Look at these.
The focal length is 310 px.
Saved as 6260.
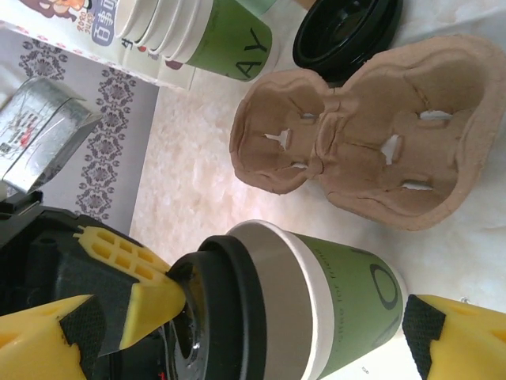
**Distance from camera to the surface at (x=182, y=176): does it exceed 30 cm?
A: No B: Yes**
B

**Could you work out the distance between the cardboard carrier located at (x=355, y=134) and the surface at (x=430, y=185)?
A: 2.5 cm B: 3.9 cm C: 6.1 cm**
C

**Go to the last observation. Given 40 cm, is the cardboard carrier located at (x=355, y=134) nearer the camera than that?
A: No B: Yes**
B

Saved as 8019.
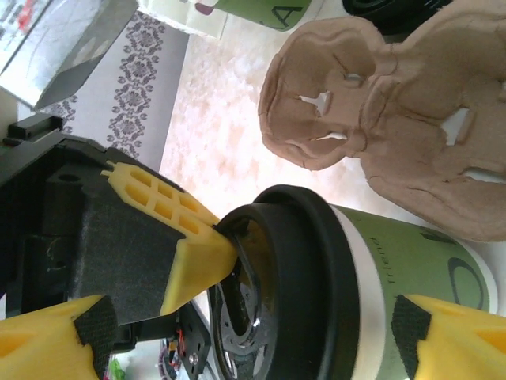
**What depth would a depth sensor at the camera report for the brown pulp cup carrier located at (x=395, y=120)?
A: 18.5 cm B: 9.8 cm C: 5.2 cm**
A

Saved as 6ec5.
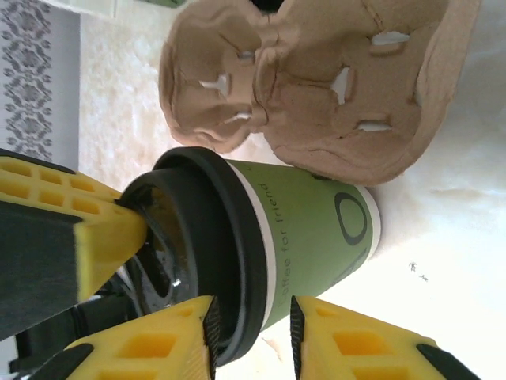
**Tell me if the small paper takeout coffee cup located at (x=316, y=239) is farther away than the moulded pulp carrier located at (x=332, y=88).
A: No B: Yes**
A

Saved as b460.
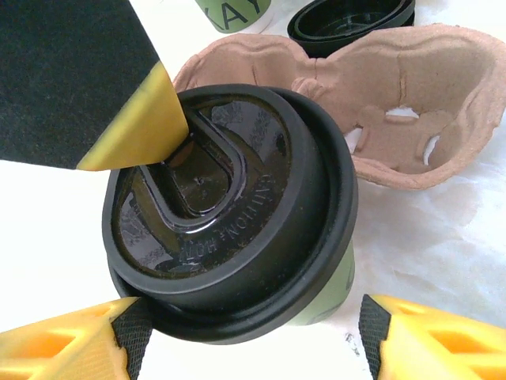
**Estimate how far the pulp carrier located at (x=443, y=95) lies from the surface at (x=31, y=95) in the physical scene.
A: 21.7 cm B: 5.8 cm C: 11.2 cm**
A

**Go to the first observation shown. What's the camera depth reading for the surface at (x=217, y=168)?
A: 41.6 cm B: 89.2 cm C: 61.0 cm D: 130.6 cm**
A

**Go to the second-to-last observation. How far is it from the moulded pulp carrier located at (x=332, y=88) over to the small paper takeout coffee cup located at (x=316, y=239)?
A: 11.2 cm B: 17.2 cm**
A

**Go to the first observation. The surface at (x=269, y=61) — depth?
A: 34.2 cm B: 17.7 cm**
A

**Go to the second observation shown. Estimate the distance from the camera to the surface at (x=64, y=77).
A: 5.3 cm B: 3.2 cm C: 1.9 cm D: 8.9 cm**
D

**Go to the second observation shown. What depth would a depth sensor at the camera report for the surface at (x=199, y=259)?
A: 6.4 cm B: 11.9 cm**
B

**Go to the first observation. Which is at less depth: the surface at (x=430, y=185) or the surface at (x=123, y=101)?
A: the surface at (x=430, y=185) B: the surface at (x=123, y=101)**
A

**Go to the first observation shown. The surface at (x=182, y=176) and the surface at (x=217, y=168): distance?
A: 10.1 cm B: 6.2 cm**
A

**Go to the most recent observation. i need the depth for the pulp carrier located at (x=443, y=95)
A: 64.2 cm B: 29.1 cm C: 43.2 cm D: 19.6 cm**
D

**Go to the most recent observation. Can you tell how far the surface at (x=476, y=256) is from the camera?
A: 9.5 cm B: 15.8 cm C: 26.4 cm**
B

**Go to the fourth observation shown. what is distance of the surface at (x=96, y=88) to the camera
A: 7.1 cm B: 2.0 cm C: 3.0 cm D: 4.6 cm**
A

